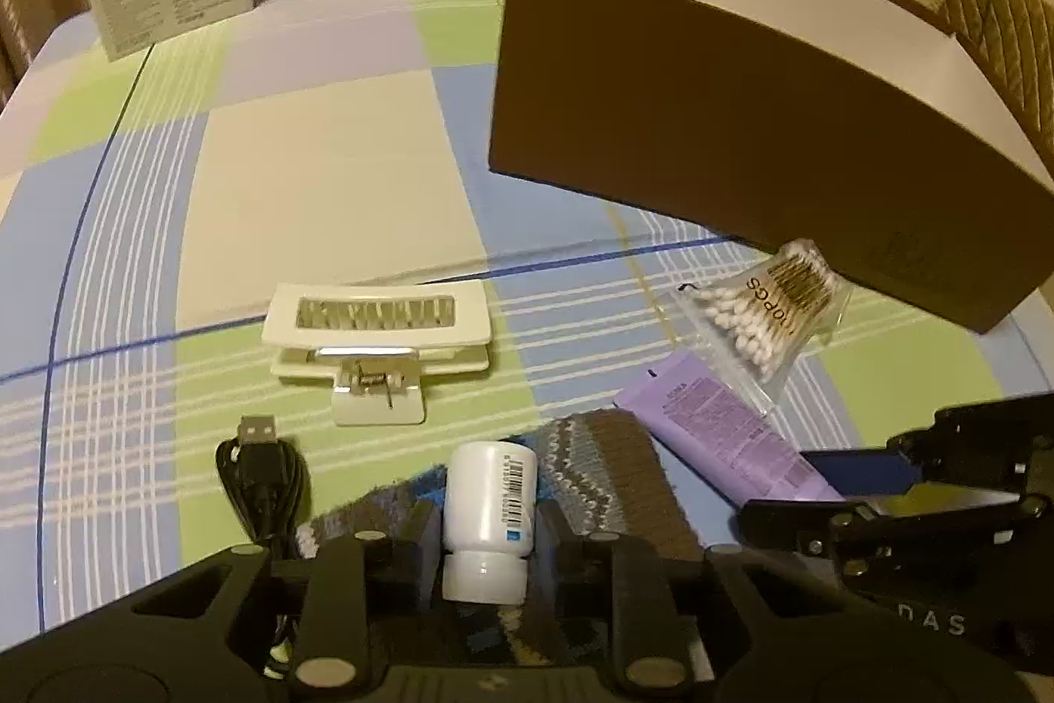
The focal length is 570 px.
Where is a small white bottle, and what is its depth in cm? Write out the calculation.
Position in the image: (492, 479)
Edges: (483, 603), (493, 442)
Size in the image = sqrt((493 - 483)^2 + (603 - 442)^2) = 161 px
True size: about 4.3 cm
Distance from the camera = focal length * true size / size in the image = 570 * 4.3 / 161 = 15.2 cm
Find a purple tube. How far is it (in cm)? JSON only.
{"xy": [681, 400], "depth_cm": 20.8}
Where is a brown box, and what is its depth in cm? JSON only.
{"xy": [702, 72], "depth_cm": 20.0}
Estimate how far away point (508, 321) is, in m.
0.240
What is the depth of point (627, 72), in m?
0.210
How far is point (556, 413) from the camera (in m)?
0.222
